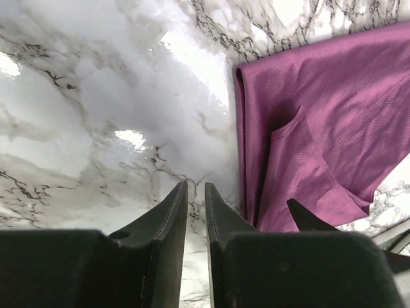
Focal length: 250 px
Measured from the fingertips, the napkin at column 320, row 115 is 15.0 cm away.
